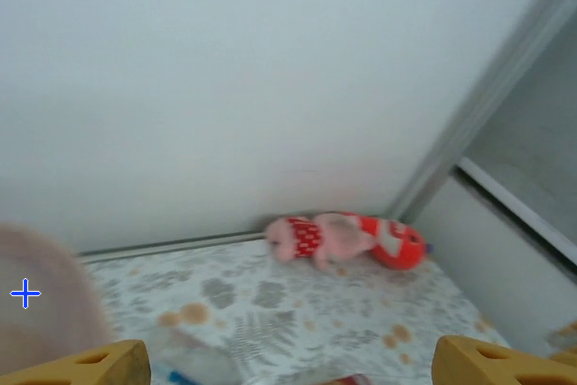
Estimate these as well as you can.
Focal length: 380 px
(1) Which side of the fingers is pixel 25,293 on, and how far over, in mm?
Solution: 172 left
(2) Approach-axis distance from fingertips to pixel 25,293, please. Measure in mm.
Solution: 128
